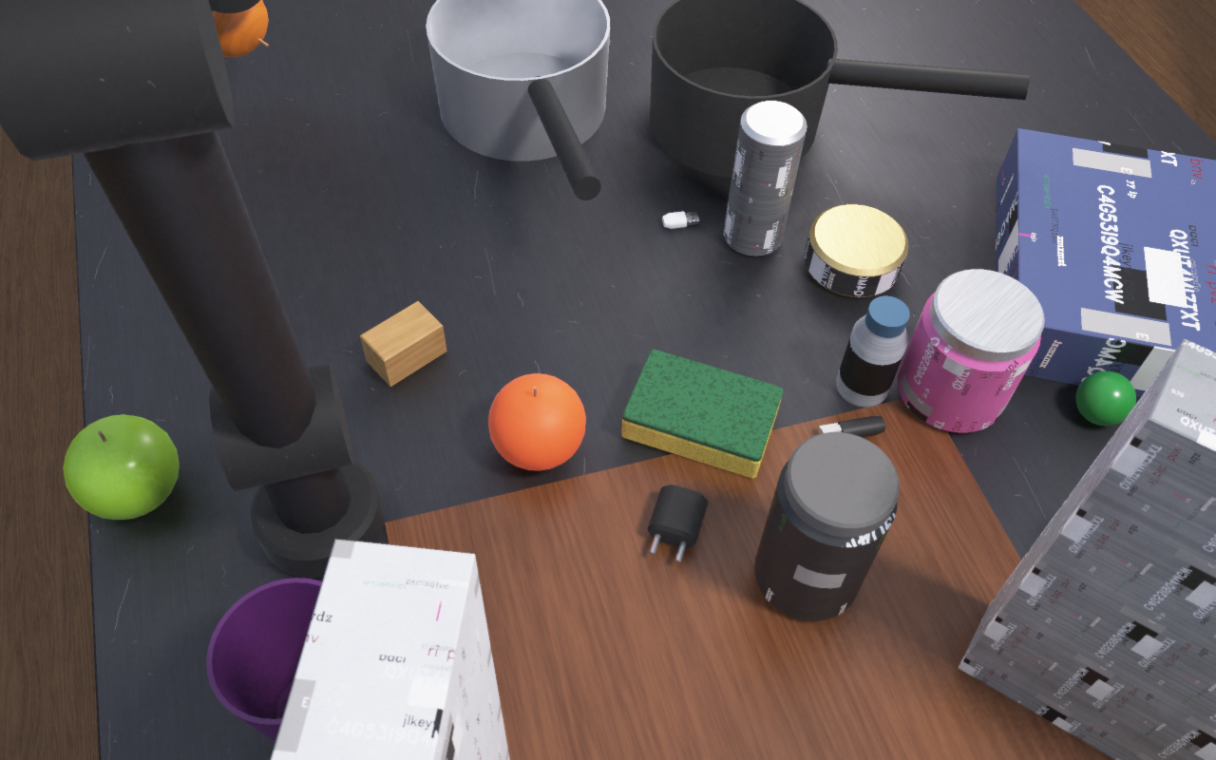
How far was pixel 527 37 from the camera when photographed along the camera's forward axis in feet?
3.553

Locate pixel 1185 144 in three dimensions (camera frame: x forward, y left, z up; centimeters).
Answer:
(104.0, -56.8, 23.2)

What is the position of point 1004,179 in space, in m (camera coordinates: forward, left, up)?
(0.968, -0.364, 0.184)

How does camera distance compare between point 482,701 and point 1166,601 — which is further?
point 1166,601

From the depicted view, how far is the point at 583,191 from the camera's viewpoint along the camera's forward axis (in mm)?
819

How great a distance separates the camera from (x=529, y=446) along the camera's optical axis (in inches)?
29.68

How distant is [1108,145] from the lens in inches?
37.14

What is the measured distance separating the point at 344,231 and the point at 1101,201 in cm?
65.8

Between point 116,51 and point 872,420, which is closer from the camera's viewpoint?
point 116,51

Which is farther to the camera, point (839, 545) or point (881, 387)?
point (881, 387)

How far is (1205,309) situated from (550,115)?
0.546m

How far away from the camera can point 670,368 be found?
820mm

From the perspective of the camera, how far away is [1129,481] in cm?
50.6

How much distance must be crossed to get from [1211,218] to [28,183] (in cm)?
192.1

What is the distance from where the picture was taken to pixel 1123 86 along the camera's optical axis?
42.99 inches

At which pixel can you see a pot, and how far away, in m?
(513, 103), 0.947 m

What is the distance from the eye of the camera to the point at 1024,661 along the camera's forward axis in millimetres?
660

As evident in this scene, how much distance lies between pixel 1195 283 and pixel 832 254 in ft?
0.939

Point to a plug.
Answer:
(676, 518)
